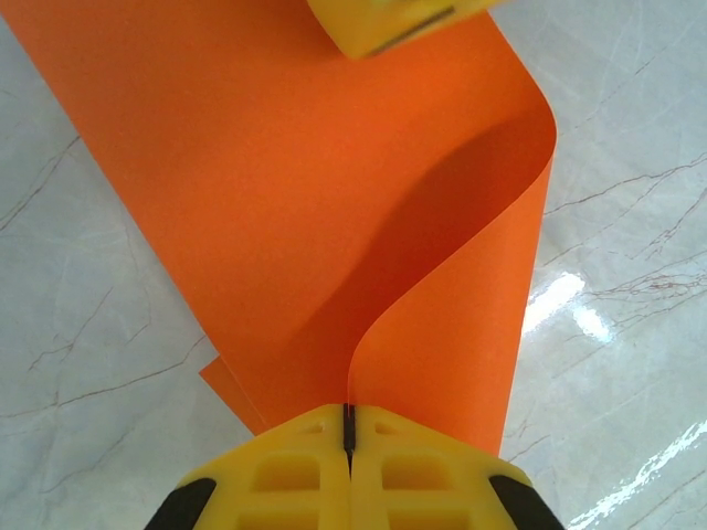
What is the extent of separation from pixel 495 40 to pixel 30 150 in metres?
0.107

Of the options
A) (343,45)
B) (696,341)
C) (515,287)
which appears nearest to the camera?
(343,45)

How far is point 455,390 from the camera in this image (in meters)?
0.089

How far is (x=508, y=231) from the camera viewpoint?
0.312 ft

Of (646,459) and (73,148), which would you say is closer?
(73,148)

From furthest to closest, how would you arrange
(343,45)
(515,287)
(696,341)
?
(696,341) > (515,287) > (343,45)

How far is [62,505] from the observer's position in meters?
0.103

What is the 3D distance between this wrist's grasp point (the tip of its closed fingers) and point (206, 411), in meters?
0.037

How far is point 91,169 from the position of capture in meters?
0.099

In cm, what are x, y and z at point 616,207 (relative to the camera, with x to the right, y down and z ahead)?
(7.1, -1.6, 11.3)

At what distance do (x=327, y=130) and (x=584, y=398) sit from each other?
0.096 metres

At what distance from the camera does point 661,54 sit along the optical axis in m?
0.111

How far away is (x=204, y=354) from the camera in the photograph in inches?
4.11

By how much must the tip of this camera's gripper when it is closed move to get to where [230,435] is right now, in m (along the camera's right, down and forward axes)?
(-0.030, 0.006, 0.013)

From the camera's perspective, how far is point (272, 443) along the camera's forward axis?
73 mm

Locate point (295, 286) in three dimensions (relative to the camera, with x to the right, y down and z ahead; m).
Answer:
(-0.011, 0.004, 0.091)

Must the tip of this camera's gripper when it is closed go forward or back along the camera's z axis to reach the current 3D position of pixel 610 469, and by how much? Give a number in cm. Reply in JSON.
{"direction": "forward", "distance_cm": 2.5}

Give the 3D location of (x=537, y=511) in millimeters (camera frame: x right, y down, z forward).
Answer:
(24, 31, 54)

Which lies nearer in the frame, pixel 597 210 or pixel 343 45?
pixel 343 45

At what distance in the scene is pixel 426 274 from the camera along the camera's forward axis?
0.304ft

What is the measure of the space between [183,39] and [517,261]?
84mm

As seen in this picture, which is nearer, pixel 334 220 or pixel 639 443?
pixel 334 220

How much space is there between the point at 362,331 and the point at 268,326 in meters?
0.020

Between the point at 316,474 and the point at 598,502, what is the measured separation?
0.094m

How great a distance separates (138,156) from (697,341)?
148mm

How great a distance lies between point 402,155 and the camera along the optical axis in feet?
0.301

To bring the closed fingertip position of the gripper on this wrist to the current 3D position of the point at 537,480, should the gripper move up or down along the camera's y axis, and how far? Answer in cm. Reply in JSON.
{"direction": "down", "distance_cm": 2.3}
